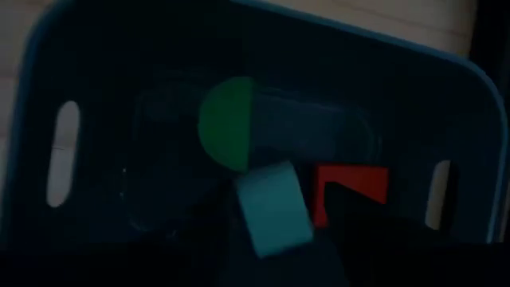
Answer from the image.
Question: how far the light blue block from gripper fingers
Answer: around 0.9 centimeters

